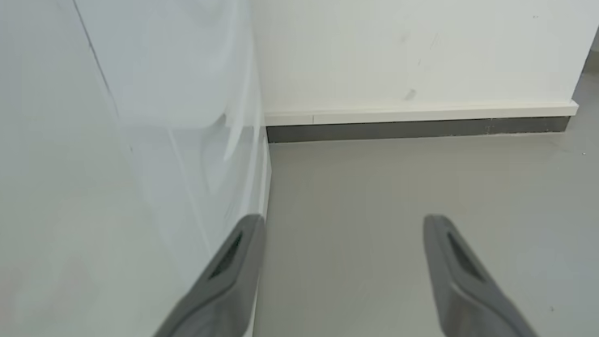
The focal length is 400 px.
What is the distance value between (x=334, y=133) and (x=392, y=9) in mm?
287

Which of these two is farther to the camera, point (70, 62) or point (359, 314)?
point (359, 314)

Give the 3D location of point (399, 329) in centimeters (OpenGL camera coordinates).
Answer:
(14.0, -22.6, -53.6)

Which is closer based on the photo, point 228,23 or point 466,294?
point 466,294

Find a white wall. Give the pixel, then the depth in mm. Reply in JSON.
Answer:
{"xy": [429, 14], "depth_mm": 777}

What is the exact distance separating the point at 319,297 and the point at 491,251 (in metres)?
0.301

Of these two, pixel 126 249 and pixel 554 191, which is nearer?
pixel 126 249

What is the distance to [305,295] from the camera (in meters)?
0.600

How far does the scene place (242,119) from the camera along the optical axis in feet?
1.894

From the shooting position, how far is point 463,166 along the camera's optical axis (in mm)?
820

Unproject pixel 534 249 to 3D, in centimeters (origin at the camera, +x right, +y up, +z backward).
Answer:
(39.7, -13.6, -62.9)

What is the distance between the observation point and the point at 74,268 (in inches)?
11.31

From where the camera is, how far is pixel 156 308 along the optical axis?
12.54 inches

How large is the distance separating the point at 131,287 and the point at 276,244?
39.9 centimetres

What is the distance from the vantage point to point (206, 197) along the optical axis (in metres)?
0.364

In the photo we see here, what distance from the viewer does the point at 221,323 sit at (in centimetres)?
8.1

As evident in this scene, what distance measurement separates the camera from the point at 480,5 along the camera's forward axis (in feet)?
2.496

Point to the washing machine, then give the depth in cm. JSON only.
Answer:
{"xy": [65, 160], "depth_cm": 23.1}

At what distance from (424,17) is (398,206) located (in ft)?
1.216
